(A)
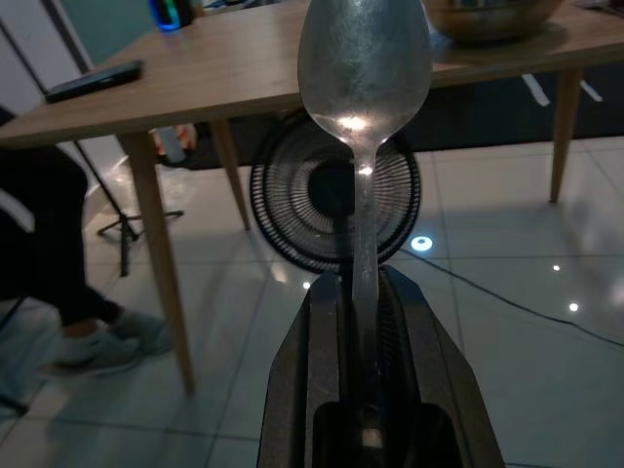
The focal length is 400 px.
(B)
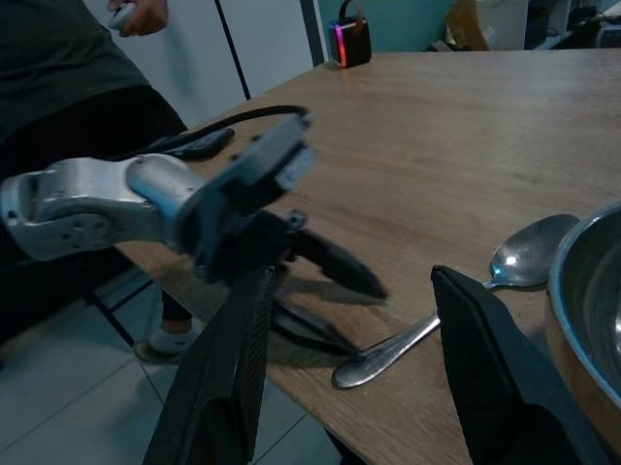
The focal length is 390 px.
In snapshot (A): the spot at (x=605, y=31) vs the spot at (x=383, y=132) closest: the spot at (x=383, y=132)
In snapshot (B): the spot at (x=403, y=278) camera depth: 0.245m
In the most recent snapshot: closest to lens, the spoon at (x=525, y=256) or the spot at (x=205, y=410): the spot at (x=205, y=410)
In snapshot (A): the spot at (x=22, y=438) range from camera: 0.970m
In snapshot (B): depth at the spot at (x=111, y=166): 0.253m
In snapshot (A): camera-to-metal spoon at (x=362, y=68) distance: 0.121m
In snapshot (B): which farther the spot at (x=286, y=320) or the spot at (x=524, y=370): the spot at (x=286, y=320)
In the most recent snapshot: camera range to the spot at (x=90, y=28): 0.842m
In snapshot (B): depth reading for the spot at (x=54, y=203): 0.232m
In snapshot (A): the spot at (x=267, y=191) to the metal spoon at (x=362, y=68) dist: 0.664m
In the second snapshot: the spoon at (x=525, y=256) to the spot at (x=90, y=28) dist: 0.959m
